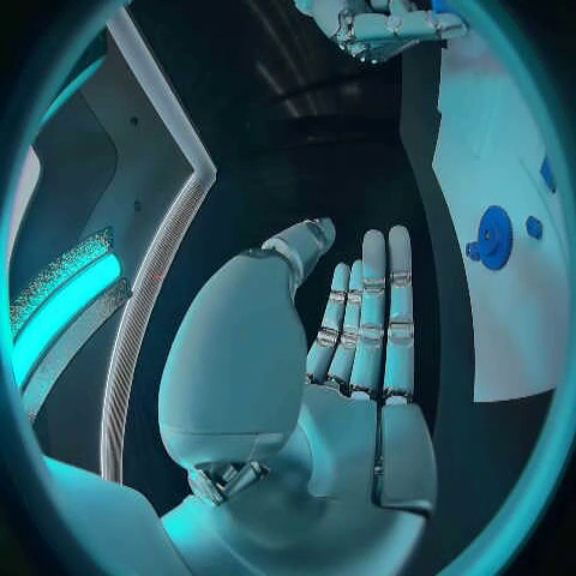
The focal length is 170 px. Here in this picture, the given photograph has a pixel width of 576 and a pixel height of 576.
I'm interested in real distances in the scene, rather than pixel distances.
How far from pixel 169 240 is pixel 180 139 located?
86.6 cm

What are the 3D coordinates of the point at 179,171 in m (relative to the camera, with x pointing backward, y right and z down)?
(-1.209, -1.082, -0.917)

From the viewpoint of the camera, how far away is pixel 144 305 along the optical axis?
1.038 metres

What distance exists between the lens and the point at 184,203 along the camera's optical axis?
1247mm

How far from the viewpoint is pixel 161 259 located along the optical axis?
1.133 m

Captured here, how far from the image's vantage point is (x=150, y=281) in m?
1.076

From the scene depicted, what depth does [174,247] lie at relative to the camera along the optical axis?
1202mm

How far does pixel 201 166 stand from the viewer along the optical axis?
134.9cm

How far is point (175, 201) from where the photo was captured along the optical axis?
1230mm

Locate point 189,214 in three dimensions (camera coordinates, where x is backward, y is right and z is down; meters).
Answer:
(-1.275, -0.938, -0.549)

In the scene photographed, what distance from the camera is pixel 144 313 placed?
103.3cm

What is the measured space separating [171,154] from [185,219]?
576mm

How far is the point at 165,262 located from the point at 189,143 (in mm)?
1026

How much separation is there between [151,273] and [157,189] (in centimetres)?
61.5

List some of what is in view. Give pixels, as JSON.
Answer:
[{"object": "palm", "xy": [349, 409]}]
